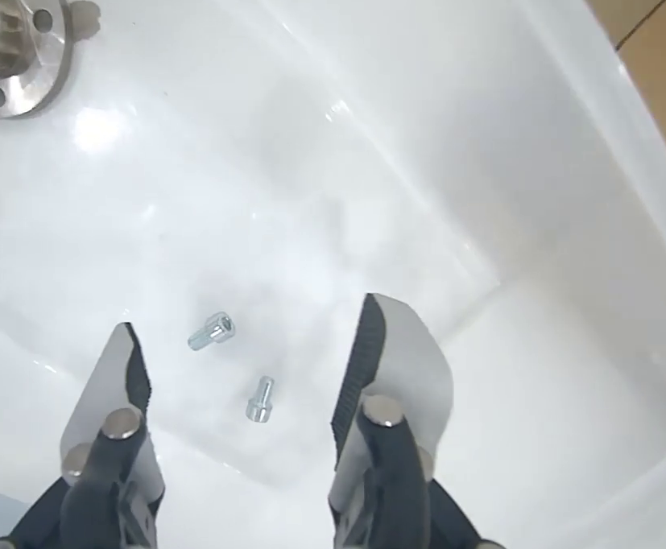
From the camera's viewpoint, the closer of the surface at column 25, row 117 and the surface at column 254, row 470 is the surface at column 25, row 117.
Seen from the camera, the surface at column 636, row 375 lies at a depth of 9.6 inches.
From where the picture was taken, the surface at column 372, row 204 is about 6.9 inches away.
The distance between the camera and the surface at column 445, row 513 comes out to 3.0 inches.
